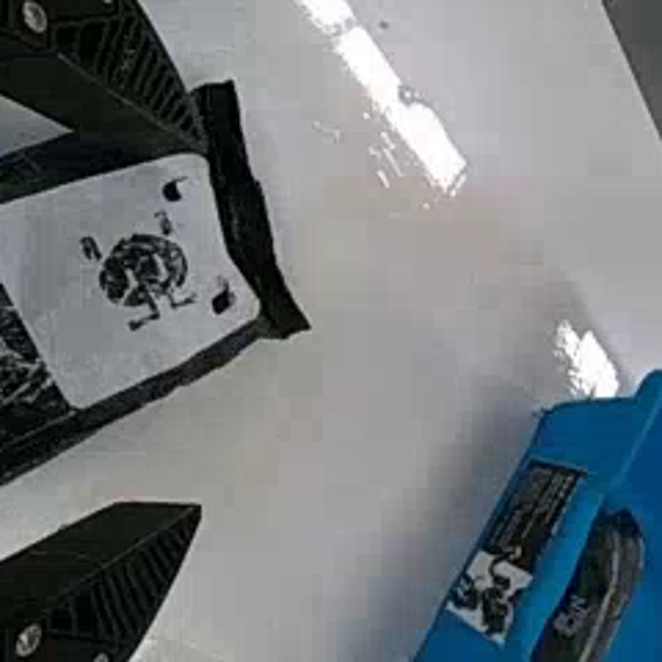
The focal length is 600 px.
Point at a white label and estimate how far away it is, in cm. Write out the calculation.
Pixel: (128, 288)
Endpoints: (23, 314), (222, 240)
Apparent span = √((222 - 23)² + (314 - 240)²) = 212 px
True span ≈ 5.7 cm
Depth = focal length · true span / apparent span = 600 · 5.7 / 212 = 16.1 cm
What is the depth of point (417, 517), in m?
0.294
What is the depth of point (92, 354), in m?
0.163
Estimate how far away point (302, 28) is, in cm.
23.0
